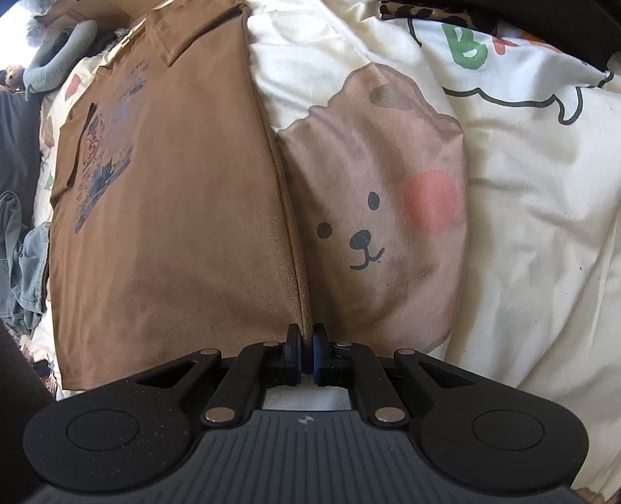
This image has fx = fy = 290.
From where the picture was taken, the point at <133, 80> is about 33.3 cm away.
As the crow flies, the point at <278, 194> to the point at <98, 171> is 36.5 cm.
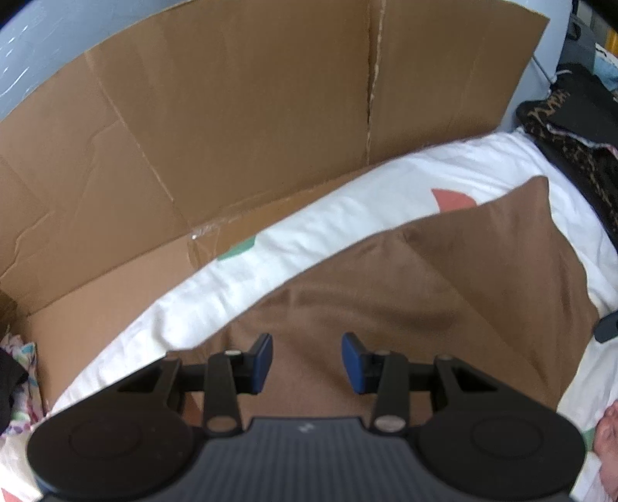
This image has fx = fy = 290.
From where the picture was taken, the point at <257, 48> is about 15.1 cm away.
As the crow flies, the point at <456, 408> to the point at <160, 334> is 22.0 cm.
